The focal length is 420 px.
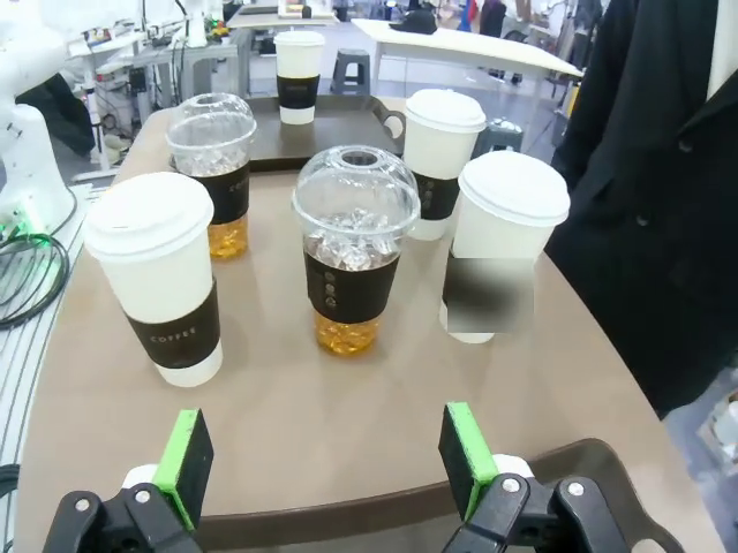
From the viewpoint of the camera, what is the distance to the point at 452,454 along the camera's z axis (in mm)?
113

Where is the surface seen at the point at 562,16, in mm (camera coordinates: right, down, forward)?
(2430, -3411, 4071)

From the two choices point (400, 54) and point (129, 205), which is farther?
point (400, 54)

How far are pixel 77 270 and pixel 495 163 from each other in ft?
1.53

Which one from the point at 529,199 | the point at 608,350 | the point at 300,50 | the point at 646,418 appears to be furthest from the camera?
the point at 300,50

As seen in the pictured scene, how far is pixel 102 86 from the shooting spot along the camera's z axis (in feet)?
7.44

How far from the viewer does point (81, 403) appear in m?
0.30

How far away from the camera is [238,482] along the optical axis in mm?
273

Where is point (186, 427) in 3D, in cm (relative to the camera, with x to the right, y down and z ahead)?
(-5.2, 4.0, 10.5)

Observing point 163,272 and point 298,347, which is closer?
point 163,272

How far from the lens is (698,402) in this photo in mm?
1427

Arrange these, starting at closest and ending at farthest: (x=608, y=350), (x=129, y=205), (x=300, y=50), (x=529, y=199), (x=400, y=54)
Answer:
(x=129, y=205)
(x=529, y=199)
(x=608, y=350)
(x=300, y=50)
(x=400, y=54)

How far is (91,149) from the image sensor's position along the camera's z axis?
2203 millimetres

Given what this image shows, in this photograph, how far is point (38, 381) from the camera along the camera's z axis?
30.1cm

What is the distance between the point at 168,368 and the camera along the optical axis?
30.7 cm

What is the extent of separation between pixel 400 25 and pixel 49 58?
5.499 ft

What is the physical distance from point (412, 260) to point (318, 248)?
210 millimetres

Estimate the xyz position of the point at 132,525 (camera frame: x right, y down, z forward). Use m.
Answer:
(-0.054, 0.054, 0.072)

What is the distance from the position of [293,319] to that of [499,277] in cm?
19.5

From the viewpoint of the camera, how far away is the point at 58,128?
80.34 inches

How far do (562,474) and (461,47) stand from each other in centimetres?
193.2

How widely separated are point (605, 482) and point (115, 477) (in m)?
0.39

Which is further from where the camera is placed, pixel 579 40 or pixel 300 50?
pixel 579 40
